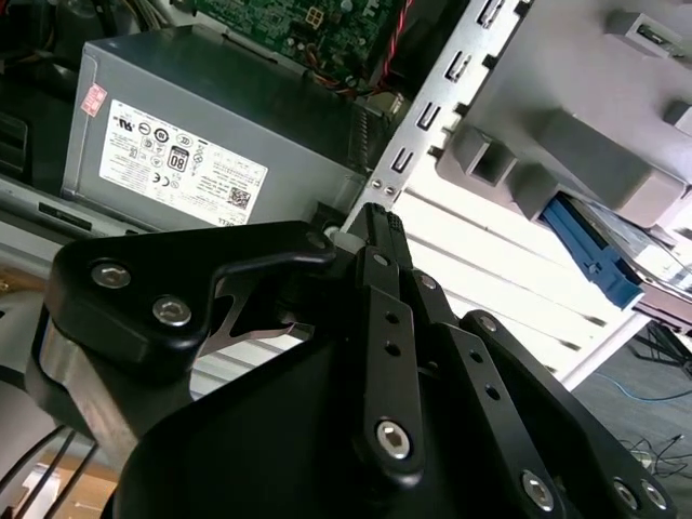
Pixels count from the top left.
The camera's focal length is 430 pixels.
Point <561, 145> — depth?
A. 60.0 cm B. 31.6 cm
B

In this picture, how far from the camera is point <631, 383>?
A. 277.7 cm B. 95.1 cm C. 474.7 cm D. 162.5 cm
D

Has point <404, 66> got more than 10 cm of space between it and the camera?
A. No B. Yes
B

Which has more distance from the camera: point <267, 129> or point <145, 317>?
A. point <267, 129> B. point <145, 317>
A

